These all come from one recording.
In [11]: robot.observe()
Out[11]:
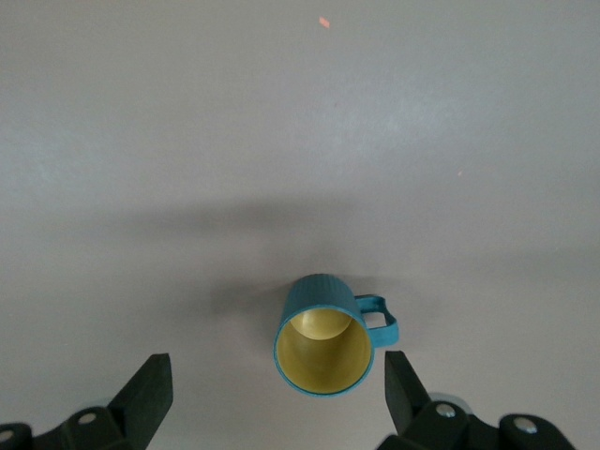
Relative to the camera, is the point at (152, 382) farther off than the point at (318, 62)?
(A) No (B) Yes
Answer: (A) No
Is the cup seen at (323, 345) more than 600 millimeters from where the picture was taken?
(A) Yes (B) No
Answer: (B) No
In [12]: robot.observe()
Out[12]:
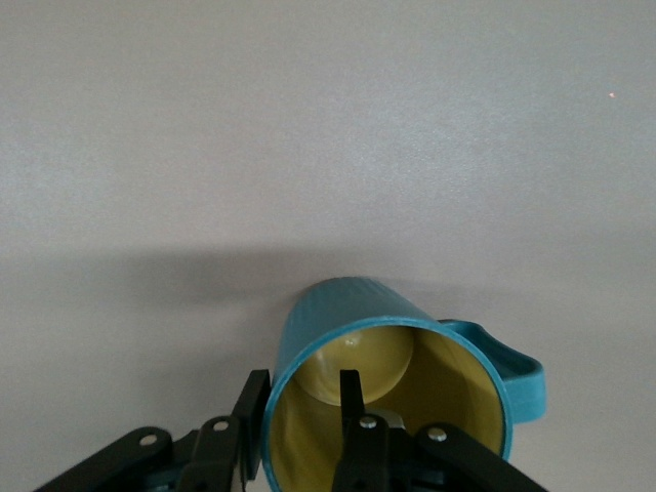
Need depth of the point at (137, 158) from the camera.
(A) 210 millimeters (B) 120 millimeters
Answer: (A) 210 millimeters
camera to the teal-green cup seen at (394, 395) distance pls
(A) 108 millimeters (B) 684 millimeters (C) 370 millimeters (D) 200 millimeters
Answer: (D) 200 millimeters
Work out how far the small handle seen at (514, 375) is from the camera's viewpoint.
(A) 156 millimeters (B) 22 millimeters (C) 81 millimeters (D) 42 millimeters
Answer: (A) 156 millimeters
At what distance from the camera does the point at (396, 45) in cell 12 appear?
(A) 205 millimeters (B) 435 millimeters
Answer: (A) 205 millimeters
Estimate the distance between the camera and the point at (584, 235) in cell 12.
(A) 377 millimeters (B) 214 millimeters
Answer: (B) 214 millimeters
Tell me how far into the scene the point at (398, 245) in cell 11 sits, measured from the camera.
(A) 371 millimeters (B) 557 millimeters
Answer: (A) 371 millimeters
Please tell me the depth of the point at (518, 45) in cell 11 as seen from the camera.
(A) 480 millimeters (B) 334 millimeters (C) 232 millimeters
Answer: (B) 334 millimeters
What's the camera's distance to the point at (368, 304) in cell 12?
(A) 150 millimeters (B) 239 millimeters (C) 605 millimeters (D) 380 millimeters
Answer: (A) 150 millimeters
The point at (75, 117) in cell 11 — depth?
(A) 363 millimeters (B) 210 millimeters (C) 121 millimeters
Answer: (A) 363 millimeters
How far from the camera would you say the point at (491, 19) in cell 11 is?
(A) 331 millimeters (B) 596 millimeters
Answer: (A) 331 millimeters
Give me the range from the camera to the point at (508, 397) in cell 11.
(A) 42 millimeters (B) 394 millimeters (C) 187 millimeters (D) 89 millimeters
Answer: (B) 394 millimeters
